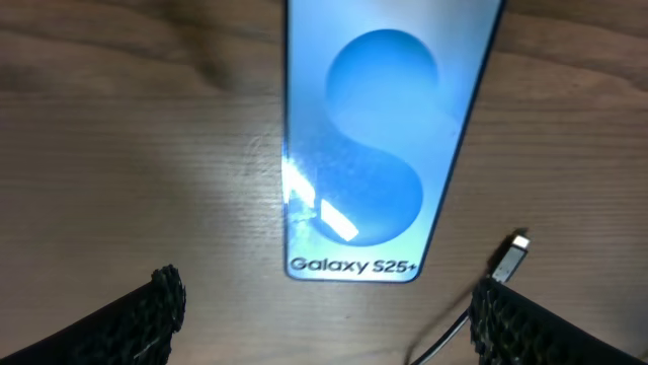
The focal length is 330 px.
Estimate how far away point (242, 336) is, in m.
0.222
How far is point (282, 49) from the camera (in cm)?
12.5
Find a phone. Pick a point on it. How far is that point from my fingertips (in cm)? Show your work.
Where the fingertips would meet: pixel (323, 299), depth: about 9.5 cm
Phone: pixel (386, 56), depth: about 12.0 cm
Forward = object depth - fingertip depth = 12.0 - 9.5 = 2.5 cm
Right of the fingertips: about 2.3 cm
Down from the fingertips: about -8.0 cm
Distance = sqrt(forward^2 + right^2 + down^2) = sqrt(2.5^2 + 2.3^2 + (-8.0)^2) = 8.7 cm
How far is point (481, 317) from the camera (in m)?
0.095
